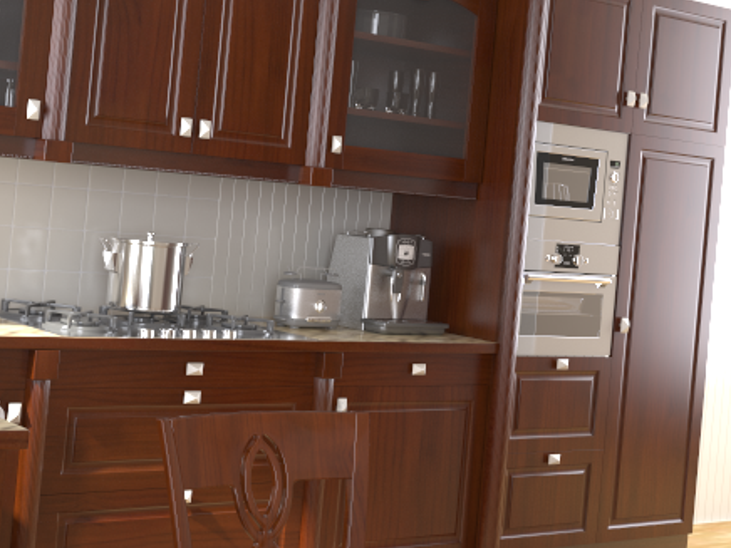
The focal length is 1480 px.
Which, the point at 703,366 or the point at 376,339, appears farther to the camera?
the point at 703,366

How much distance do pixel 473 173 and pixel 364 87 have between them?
52 cm

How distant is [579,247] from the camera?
4.94 m

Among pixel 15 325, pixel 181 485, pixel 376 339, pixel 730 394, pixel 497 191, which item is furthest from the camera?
pixel 730 394

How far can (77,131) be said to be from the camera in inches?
154

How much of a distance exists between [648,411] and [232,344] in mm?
1785

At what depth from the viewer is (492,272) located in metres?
4.75

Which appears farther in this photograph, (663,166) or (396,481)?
(663,166)

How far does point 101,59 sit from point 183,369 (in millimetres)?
865

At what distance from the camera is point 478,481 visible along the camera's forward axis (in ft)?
15.6

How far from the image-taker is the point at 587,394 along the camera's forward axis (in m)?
5.02

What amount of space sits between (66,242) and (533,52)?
1.56 meters

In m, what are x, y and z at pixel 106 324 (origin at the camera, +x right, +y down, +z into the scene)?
(-0.71, 0.14, 4.07)

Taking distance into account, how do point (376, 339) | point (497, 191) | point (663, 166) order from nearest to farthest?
point (376, 339), point (497, 191), point (663, 166)

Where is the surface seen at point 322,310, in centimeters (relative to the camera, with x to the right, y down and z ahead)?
(-13, 11, 459)

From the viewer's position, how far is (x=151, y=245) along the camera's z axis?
4167 mm

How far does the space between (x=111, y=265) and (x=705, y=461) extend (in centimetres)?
313

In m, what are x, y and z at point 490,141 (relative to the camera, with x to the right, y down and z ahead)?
(0.40, -0.43, 4.78)

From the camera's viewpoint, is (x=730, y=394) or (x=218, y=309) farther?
(x=730, y=394)

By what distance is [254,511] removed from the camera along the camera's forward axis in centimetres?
194

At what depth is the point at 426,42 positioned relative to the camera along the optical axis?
461 centimetres

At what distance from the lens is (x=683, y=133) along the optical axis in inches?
204

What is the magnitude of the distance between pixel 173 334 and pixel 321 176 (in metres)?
0.68
